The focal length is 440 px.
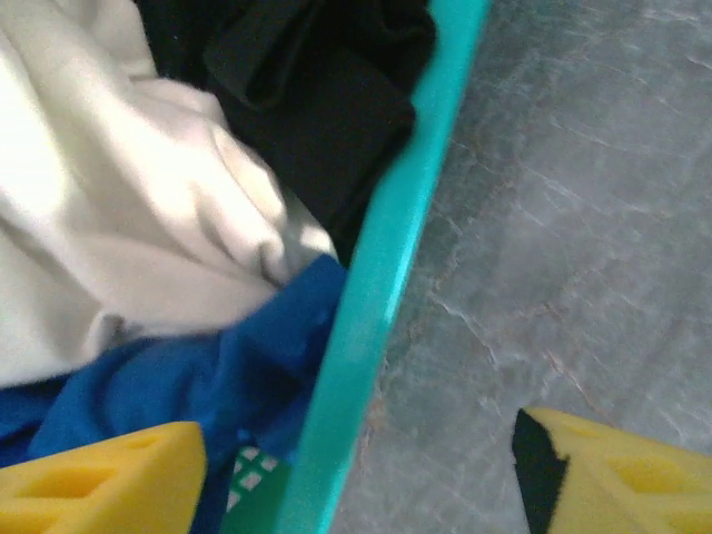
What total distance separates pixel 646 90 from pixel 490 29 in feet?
0.236

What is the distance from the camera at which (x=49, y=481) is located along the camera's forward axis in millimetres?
69

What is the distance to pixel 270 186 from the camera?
11.5cm

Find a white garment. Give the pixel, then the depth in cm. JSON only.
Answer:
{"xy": [112, 213], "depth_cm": 10.9}

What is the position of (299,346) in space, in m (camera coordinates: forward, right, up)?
(0.117, -0.014, -0.021)

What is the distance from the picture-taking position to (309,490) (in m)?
0.105

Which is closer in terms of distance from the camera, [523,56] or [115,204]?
[115,204]

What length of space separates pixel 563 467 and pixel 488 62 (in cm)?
18.2

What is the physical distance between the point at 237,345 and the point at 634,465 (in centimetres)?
8.7

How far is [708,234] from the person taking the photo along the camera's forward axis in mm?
164

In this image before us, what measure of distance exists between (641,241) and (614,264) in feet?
0.042

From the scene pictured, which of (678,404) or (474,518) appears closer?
(678,404)

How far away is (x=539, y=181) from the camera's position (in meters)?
0.188

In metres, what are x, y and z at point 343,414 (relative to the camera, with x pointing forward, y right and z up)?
(0.103, -0.002, -0.035)

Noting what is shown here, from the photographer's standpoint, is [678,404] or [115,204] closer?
[115,204]

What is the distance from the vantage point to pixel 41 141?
0.322ft

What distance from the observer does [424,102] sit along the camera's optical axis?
102 mm

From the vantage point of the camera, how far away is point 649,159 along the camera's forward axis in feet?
0.567
